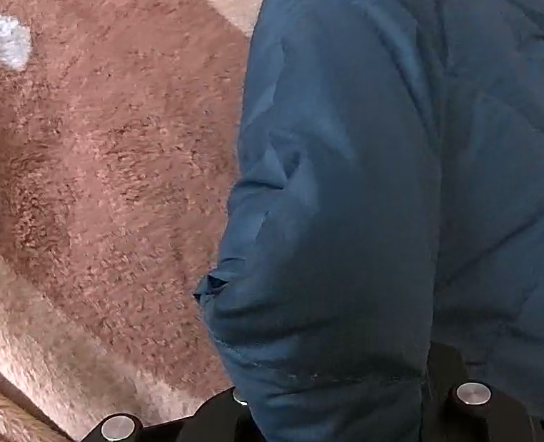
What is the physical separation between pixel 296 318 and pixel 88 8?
0.477ft

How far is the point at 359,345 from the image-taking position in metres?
0.07

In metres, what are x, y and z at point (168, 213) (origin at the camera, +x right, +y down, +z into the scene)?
(-0.037, -0.002, 0.150)

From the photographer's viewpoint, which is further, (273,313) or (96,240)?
(96,240)

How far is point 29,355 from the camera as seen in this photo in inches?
4.55

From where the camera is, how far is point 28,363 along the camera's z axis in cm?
11.4

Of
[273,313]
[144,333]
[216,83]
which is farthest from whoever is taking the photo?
[216,83]

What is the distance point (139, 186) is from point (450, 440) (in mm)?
122

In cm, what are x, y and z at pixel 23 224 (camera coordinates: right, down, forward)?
(-8.2, 0.2, 12.5)

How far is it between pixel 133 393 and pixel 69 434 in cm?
2.7

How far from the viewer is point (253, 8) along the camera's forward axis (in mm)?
182

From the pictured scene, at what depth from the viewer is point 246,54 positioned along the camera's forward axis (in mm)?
175

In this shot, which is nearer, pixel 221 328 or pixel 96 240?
pixel 221 328

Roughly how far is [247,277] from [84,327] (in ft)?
0.28

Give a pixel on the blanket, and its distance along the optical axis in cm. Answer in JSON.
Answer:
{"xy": [11, 107], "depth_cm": 12.8}

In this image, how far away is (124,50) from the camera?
150 mm

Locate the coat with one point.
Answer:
[439, 150]

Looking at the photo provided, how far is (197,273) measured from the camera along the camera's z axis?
0.495 feet

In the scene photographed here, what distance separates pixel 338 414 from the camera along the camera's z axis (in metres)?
0.07
